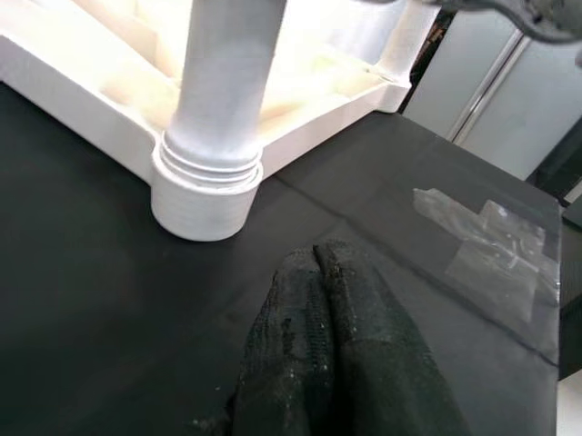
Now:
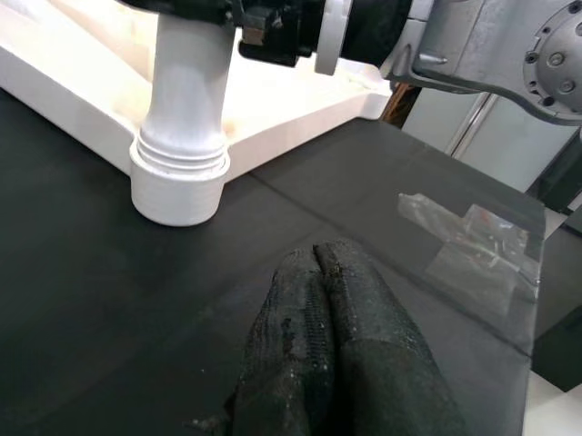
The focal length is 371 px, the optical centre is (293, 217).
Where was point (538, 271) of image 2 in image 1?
[558, 272]
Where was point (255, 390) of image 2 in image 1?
on the gripper
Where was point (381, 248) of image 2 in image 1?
[400, 248]
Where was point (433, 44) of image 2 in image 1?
moved
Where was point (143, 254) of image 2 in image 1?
[156, 258]
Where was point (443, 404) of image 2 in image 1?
on the gripper
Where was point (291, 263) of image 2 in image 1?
on the gripper
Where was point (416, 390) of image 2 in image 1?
on the gripper
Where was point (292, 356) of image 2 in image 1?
on the gripper
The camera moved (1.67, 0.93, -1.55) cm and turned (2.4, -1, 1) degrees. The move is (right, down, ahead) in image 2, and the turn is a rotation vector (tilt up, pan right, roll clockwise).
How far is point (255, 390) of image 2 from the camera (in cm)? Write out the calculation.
In image 1: it moves with the camera, so can't triangulate
Estimated depth ~ 5.7 cm
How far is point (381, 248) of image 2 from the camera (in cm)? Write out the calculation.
In image 1: (400, 248)
Lens distortion: small
Corrected for the turn = (400, 248) rotated by (-2.4, 1, -1) degrees = (408, 262)
Parallax in x = 408 - 381 = 27 px
Pixels from centre = 408 - 293 = 115 px
Depth = (focal length * move right - pixels from centre * move ahead) / parallax = (371 * 1.67 - 115 * (-1.55)) / 27 = (619.57 - (-178.25)) / 27 = 797.82 / 27 = 29.5 cm
